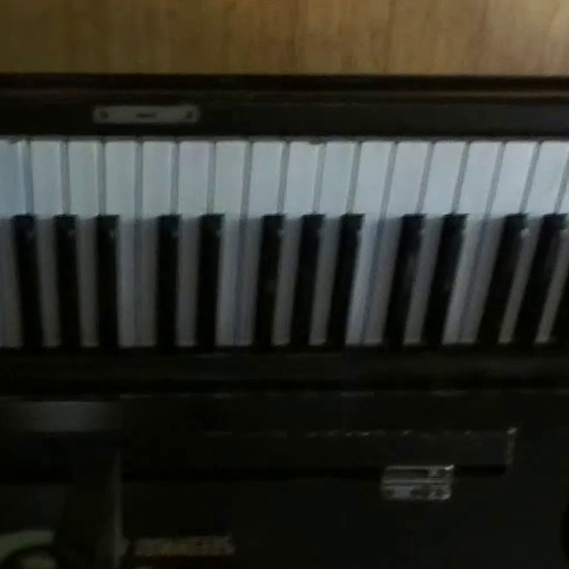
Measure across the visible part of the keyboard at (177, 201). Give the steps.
True span ≈ 17.3 cm
Edge pixels: (176, 351), (178, 91)
Apparent span = √((178 − 176)² + (351 − 91)²) = 260 px
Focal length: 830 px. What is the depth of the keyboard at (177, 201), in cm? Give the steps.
Depth = focal length × true span / apparent span = 830 × 17.3 / 260 = 55.2 cm
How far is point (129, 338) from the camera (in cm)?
59.0
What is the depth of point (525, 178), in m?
0.54
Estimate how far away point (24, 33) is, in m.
1.22
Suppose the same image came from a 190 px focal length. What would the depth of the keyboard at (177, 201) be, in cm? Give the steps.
Depth = focal length × true span / apparent span = 190 × 17.3 / 260 = 12.6 cm
